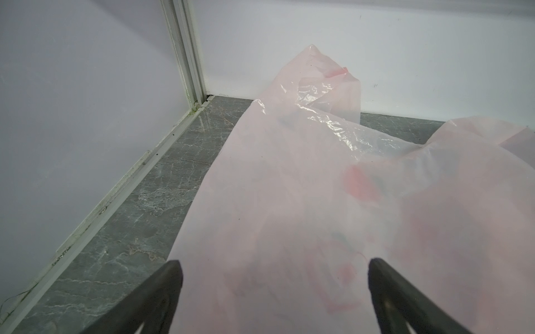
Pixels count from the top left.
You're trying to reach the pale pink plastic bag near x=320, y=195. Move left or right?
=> Right
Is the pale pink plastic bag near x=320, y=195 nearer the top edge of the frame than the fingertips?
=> Yes
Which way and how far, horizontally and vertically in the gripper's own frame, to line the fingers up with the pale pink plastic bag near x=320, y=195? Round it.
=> Right by 3in; down by 2in
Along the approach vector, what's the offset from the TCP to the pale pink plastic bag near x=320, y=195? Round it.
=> 6in
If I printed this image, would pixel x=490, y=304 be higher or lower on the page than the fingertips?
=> Lower
